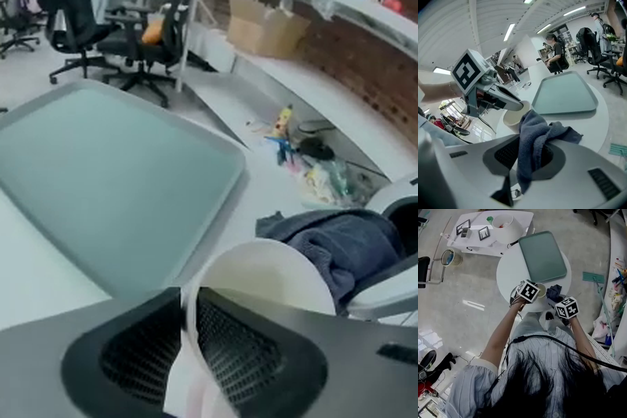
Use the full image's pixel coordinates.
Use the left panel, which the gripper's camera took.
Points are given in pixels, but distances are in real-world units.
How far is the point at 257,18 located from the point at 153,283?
111.9 cm

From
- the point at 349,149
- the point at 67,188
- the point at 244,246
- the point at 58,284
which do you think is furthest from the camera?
the point at 349,149

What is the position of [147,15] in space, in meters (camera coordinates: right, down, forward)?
(-0.454, -1.517, 1.193)

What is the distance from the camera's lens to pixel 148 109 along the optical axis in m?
0.297

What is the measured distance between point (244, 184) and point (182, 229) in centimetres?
10.8

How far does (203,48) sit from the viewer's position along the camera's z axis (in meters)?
1.991

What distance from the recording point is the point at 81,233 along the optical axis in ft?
0.577

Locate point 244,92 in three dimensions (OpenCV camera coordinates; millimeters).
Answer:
(316, -956, 1579)

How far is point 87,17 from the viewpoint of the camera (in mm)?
928

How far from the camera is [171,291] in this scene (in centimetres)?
10.7

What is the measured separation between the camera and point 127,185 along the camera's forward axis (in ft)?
0.721

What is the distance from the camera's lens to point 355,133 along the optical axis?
707 millimetres

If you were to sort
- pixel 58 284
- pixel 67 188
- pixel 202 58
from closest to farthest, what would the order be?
pixel 58 284, pixel 67 188, pixel 202 58

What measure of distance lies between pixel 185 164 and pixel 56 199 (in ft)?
0.516

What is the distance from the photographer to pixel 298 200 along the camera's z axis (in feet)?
0.917

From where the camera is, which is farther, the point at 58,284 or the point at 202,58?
the point at 202,58

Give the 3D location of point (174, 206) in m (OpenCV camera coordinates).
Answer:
(-0.037, -0.003, 0.222)

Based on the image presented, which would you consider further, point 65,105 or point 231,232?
point 65,105

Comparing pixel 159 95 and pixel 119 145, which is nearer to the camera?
pixel 119 145

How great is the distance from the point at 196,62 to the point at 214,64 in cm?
23.2

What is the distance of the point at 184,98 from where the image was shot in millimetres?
1593

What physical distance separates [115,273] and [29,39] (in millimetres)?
3367

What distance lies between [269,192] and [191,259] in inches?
5.58
